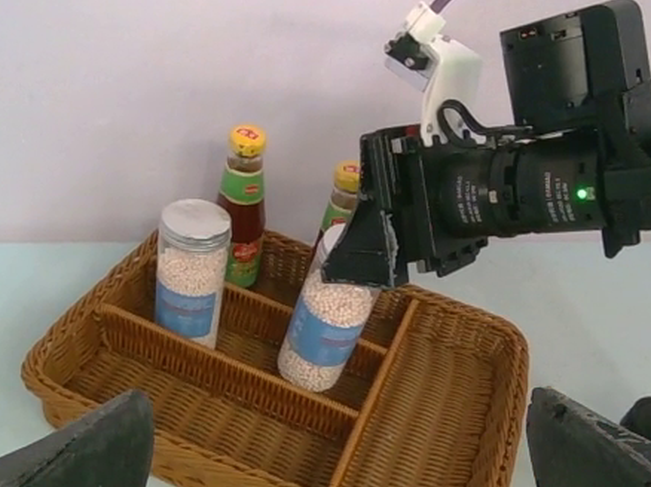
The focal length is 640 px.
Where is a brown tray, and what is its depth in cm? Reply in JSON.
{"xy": [440, 432], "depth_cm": 60.9}
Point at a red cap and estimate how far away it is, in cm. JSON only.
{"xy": [248, 141], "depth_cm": 55.7}
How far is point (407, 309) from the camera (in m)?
0.68
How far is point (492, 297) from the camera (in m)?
0.79
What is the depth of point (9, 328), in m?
0.61
